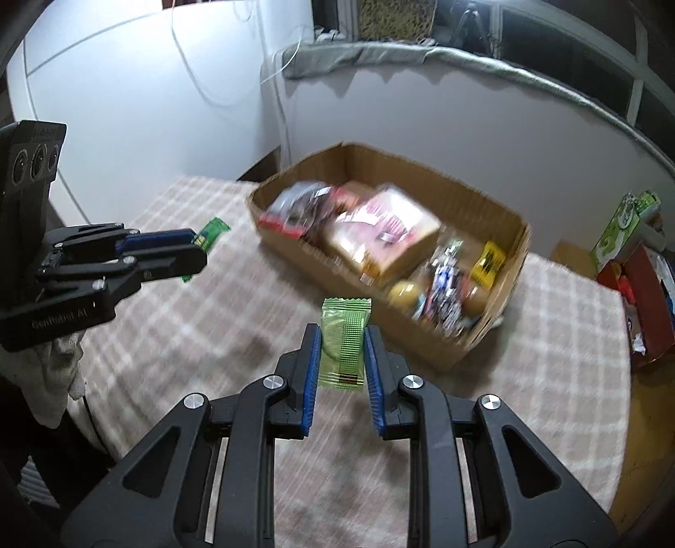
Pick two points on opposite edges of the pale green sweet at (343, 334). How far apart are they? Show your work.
Real span ~ 4.6 cm
Edges: (339, 390), (347, 298)
Span in pixels = sqrt((347 - 339)**2 + (390 - 298)**2) = 92 px
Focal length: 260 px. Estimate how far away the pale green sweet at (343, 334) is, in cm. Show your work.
Depth = focal length * real span / span in pixels = 260 * 4.6 / 92 = 13.0 cm
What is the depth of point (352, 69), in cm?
52.3
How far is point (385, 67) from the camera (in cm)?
48.8
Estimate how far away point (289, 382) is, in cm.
7.9
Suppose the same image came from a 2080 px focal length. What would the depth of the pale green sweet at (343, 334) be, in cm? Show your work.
Depth = focal length * real span / span in pixels = 2080 * 4.6 / 92 = 104.0 cm
